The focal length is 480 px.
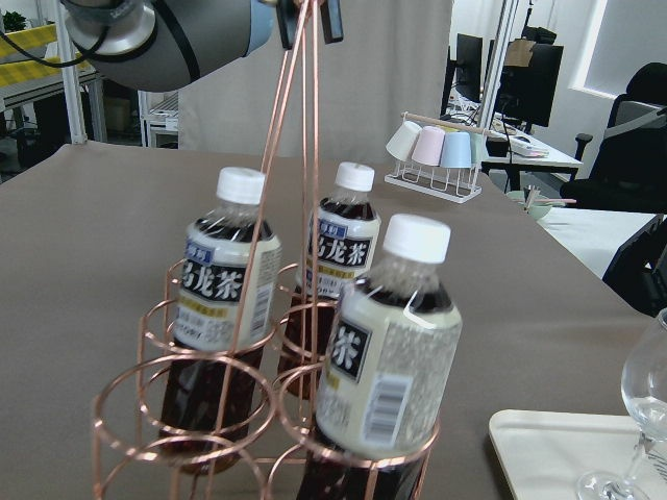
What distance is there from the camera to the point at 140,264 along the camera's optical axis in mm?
779

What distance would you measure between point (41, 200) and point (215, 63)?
69.5 centimetres

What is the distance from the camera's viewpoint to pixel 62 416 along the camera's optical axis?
485 mm

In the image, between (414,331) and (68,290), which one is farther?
(68,290)

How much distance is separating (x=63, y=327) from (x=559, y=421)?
0.608 metres

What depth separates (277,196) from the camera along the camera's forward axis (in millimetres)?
1125

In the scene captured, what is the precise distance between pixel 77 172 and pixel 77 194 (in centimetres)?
15.7

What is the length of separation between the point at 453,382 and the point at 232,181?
0.395 m

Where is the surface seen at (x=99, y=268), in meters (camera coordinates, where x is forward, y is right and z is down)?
(0.757, -0.369, 0.031)

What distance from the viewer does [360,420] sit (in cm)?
28.4

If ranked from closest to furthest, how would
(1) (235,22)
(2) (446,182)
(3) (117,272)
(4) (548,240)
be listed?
1. (1) (235,22)
2. (3) (117,272)
3. (4) (548,240)
4. (2) (446,182)

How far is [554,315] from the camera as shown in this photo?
75.0 centimetres

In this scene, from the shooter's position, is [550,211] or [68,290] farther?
[550,211]

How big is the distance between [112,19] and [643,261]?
950 millimetres

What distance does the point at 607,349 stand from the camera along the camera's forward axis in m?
0.677

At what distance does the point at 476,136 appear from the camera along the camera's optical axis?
1209 millimetres

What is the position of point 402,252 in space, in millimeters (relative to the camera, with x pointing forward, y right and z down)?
(280, 40, 2)

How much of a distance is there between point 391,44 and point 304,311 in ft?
5.649

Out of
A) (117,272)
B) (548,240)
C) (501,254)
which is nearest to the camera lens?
(117,272)

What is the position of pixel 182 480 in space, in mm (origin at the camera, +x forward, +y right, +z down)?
(432, -136, 208)

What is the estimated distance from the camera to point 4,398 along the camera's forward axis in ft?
1.640

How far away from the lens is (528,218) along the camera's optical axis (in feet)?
3.742

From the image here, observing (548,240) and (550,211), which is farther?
(550,211)
